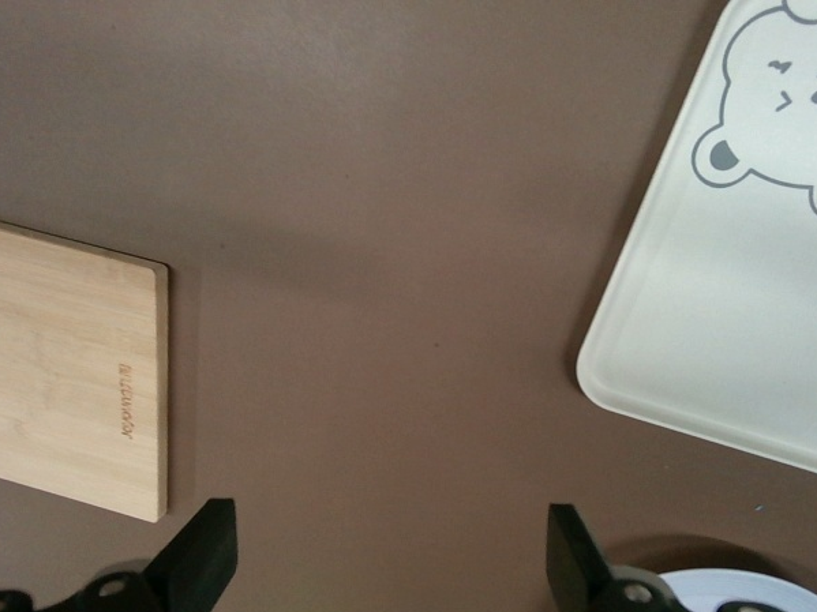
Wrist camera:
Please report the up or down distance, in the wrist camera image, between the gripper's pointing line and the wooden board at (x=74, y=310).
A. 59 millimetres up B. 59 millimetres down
A
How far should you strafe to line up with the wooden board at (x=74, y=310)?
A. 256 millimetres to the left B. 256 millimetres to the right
A
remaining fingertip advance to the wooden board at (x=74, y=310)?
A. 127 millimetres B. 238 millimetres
B
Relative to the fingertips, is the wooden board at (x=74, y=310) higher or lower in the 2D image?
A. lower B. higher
B
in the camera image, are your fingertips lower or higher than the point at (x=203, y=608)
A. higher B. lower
A
